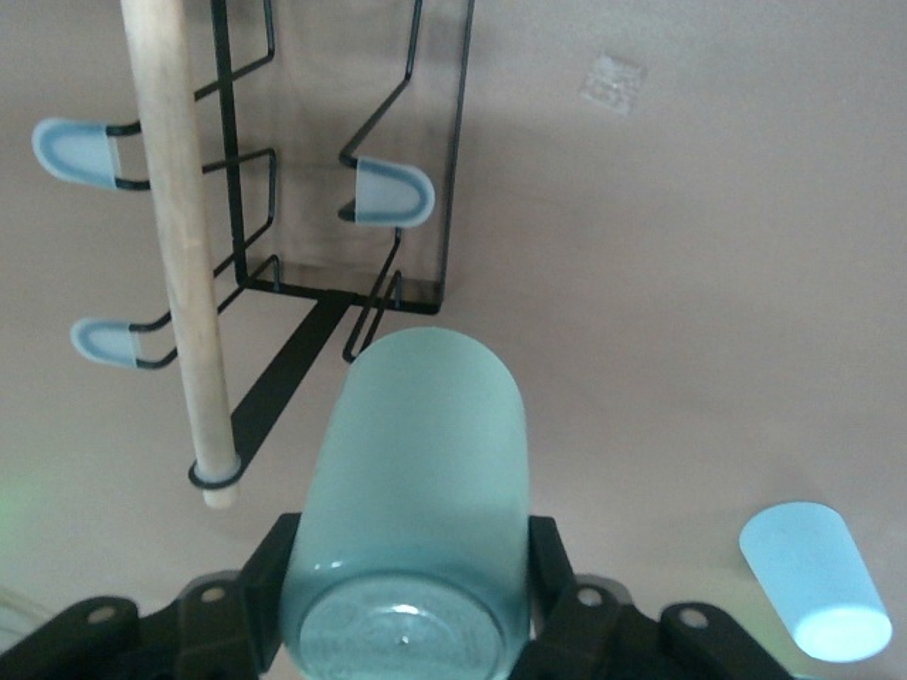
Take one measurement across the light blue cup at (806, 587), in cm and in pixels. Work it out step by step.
Physical span: about 6.7 cm
Endpoints: (772, 605), (863, 560)
Apparent span = sqrt((863 - 772)^2 + (605 - 560)^2) = 102 px
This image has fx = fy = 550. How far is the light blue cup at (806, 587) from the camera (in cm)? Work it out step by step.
Depth = focal length * physical span / apparent span = 550 * 6.7 / 102 = 36.1 cm
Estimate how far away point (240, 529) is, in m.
0.480
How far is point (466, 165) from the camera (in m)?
0.309
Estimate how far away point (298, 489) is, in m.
0.447
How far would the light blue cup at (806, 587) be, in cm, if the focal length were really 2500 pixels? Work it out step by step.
Depth = focal length * physical span / apparent span = 2500 * 6.7 / 102 = 164.2 cm
